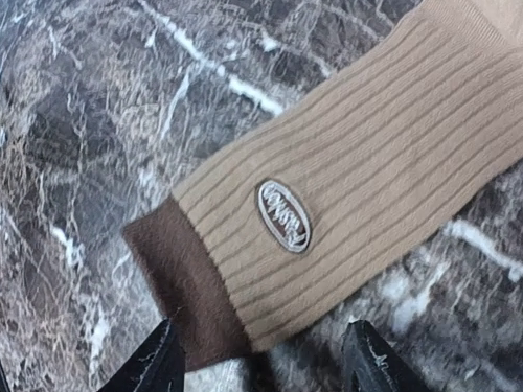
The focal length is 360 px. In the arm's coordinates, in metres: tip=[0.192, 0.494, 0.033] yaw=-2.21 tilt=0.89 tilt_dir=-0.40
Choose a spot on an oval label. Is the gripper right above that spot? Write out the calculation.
Oval label: at (285, 216)
Going straight down, the gripper lands at: (283, 333)
Offset right in the picture ≈ 0.001 m
Offset up in the picture ≈ 0.042 m
Picture right, in the arm's axes = (cos(yaw), sin(yaw)) = (cos(-2.21), sin(-2.21)) = (-0.597, -0.803)
Picture up, in the arm's axes = (-sin(yaw), cos(yaw)) = (0.803, -0.597)
Move = offset right * picture right + offset up * picture up = 0.001 * (-0.597, -0.803) + 0.042 * (0.803, -0.597) = (0.033, -0.026) m
Goal = tip + move = (0.192, 0.494) + (0.033, -0.026) = (0.225, 0.468) m
Distance to move = sqrt(0.033^2 + (-0.026)^2) = 0.042 m
Lined up (within 0.02 m)? 0.042 >= 0.02, so no
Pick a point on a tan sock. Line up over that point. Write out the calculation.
Tan sock: at (365, 167)
Going straight down, the gripper lands at: (283, 333)
Offset right in the picture ≈ 0.031 m
Offset up in the picture ≈ 0.057 m
Picture right, in the arm's axes = (cos(yaw), sin(yaw)) = (cos(-2.21), sin(-2.21)) = (-0.597, -0.803)
Picture up, in the arm's axes = (-sin(yaw), cos(yaw)) = (0.803, -0.597)
Move = offset right * picture right + offset up * picture up = 0.031 * (-0.597, -0.803) + 0.057 * (0.803, -0.597) = (0.027, -0.059) m
Goal = tip + move = (0.192, 0.494) + (0.027, -0.059) = (0.219, 0.435) m
Distance to move = sqrt(0.027^2 + (-0.059)^2) = 0.065 m
Already lined up (within 0.02 m)? 0.065 >= 0.02, so no
